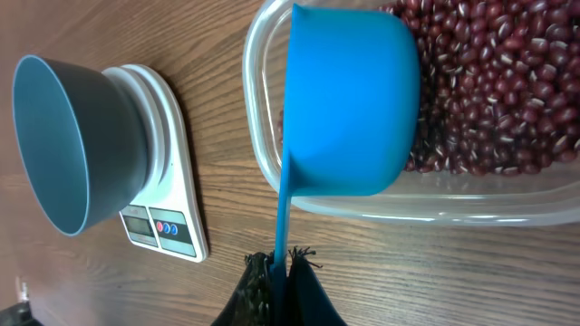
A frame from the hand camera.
- What's the camera's distance to the surface at 428,184 in millimeters? Digits only.
= 160
- Which of the two, the surface at 91,166 or the surface at 430,184, is further from the camera?
= surface at 91,166
- Which is farther from the spot the photo was taken from, the surface at 568,148 or the surface at 103,286?
= surface at 103,286
- From where this photo was taken, how far away is the surface at 442,206 in millimeters? Digits only.
= 120
- What is the depth value of the surface at 521,129 in millimeters? Digits only.
= 124
